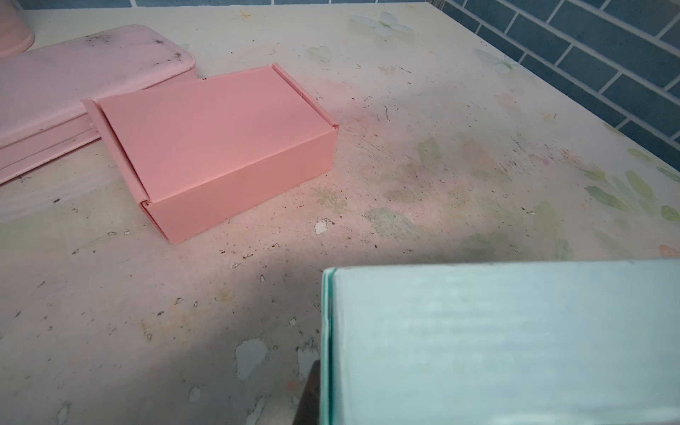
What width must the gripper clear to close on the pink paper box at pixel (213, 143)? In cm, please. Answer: About 11.0 cm.
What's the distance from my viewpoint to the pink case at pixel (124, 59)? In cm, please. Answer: About 21.9 cm.
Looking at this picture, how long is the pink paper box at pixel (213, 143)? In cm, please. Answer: About 15.6 cm.
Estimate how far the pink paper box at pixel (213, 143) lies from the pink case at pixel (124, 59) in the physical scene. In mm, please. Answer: About 147 mm.
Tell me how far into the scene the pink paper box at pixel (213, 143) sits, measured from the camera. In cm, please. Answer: About 16.9 cm.
